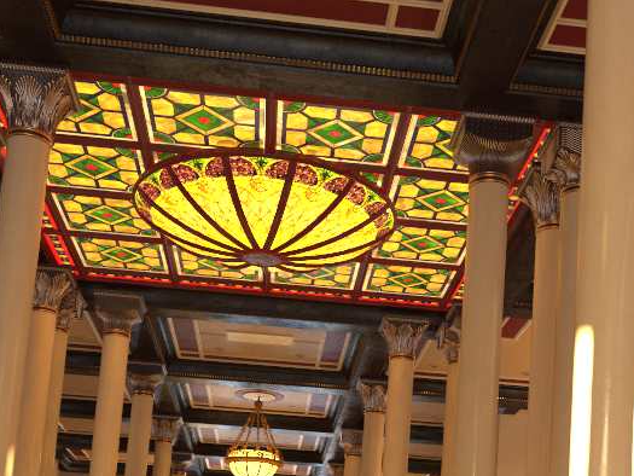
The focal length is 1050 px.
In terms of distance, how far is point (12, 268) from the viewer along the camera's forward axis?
8.90 m

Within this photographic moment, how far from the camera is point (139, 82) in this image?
10.1 meters

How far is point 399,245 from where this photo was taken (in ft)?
43.3

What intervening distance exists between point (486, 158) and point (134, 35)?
10.1 feet

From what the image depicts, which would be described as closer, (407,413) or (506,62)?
(506,62)

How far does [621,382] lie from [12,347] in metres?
5.26

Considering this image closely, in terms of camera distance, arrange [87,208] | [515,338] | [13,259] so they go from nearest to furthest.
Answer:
1. [13,259]
2. [87,208]
3. [515,338]

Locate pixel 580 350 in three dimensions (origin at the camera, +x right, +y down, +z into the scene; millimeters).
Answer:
(1365, 564, 5428)

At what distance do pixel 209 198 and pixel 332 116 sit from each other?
1783mm

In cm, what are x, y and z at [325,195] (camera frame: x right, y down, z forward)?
(7, -42, 1139)

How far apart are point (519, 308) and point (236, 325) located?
187 inches

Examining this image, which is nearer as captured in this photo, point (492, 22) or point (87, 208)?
point (492, 22)

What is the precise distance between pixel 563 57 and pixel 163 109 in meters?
3.73

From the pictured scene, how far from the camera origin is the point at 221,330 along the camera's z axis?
669 inches

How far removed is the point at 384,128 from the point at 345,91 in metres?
1.23

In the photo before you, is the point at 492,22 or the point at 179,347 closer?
the point at 492,22

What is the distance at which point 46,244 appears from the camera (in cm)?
1395

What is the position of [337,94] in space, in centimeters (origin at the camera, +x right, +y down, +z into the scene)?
(16, -116, 949)

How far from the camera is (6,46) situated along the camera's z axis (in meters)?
9.24

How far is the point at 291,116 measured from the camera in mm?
10496

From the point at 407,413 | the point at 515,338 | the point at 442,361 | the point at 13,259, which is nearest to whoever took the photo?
the point at 13,259

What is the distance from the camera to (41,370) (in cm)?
1348

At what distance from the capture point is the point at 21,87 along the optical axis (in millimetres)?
9404
